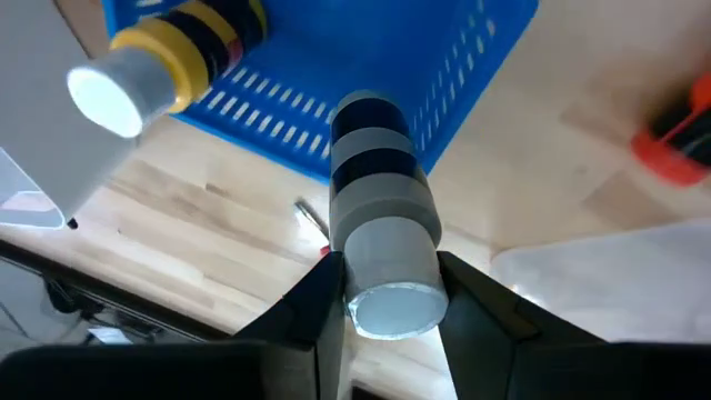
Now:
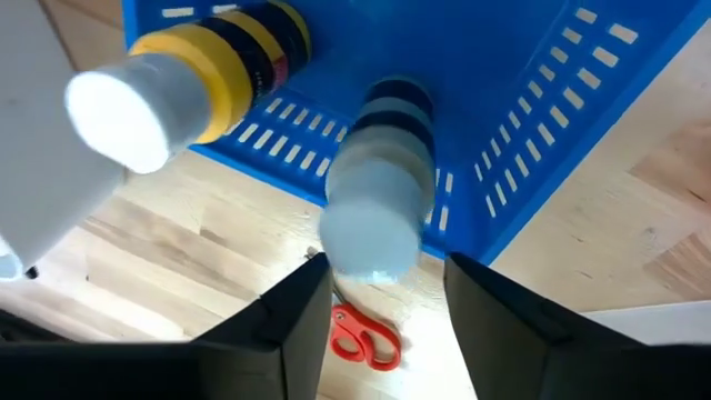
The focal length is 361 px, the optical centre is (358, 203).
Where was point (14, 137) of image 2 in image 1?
[42, 114]
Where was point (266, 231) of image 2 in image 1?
[258, 184]
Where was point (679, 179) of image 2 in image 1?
[601, 122]
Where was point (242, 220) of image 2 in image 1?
[238, 175]
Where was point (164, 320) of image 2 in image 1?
[187, 266]
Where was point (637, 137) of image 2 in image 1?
[560, 85]
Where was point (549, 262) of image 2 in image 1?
[500, 201]
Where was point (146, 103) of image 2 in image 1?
[121, 89]
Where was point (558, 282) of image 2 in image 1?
[510, 219]
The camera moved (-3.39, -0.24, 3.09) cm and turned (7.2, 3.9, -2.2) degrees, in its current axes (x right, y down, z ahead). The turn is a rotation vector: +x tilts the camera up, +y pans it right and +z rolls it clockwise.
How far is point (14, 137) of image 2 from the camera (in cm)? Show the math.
Match in image 1: (42, 114)
Lens distortion: small
Corrected for the turn = (42, 114) rotated by (-7.2, -3.9, 2.2) degrees = (8, 144)
Shift in y = 144 − 137 = 7 px, too small to triangulate
Estimated depth ≈ 16.9 cm
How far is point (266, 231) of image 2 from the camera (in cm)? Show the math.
Match in image 1: (258, 184)
Lens distortion: small
Corrected for the turn = (258, 184) rotated by (-7.2, -3.9, 2.2) degrees = (231, 225)
Shift in x = 231 − 266 = -35 px
Pixels from centre = 231 − 358 = -127 px
Depth = (focal length × move right − pixels from centre × move ahead) ÷ shift = (361 × (-3.39) − (-127) × 3.09) ÷ (-35) = (-1223.79 − (-392.43)) ÷ (-35) = -831.36 ÷ (-35) = 23.8 cm
